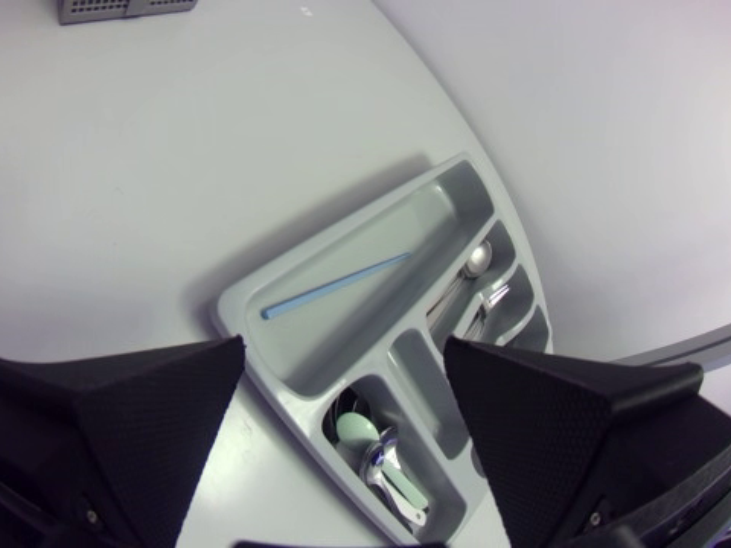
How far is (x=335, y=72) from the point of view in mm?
367

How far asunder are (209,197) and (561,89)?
621 mm

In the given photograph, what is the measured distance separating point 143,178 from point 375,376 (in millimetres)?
205

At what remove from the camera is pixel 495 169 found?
2.090ft

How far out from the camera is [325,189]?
29.8 centimetres

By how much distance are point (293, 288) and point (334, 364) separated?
0.203 ft

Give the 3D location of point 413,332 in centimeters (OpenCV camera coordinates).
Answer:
(3.7, 4.5, 26.2)

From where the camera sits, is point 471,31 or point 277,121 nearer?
point 277,121

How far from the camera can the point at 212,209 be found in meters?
0.22

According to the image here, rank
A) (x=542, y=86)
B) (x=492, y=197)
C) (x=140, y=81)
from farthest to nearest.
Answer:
(x=542, y=86) → (x=492, y=197) → (x=140, y=81)

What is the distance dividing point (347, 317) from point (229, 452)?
139mm

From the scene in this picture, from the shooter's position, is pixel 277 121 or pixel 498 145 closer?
pixel 277 121

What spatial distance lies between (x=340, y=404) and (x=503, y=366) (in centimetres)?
17.2

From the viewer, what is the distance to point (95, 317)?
5.87 inches

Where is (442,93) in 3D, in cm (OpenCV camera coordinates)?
(14.9, -33.7, 57.8)

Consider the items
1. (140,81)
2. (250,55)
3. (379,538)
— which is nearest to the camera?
(140,81)

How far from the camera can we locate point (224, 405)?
8.9 cm

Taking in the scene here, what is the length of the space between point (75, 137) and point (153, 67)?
0.313 ft

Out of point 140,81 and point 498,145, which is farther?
point 498,145

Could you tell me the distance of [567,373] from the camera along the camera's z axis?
5.6cm

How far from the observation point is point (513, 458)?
0.220 feet

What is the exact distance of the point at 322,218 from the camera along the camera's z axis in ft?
0.94

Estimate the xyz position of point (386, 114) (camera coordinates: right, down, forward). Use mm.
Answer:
(28, -204, 411)
